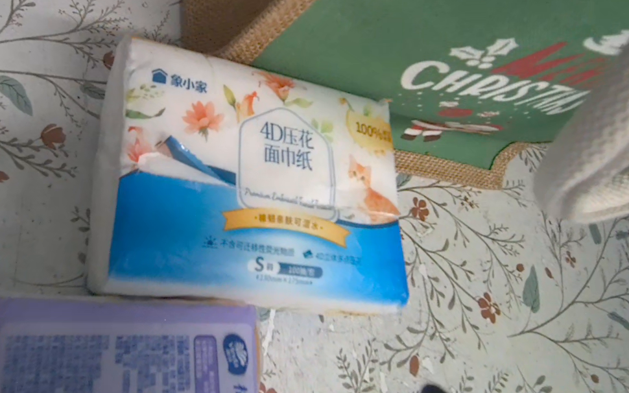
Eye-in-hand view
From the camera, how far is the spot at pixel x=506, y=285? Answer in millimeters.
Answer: 357 mm
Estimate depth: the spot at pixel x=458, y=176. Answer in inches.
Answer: 13.9 in
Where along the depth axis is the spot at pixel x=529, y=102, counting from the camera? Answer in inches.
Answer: 9.6 in
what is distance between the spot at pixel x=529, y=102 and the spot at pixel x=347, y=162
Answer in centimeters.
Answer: 10.2 cm
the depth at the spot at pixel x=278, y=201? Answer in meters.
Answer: 0.173 m
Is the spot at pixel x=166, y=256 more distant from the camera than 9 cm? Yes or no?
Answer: yes
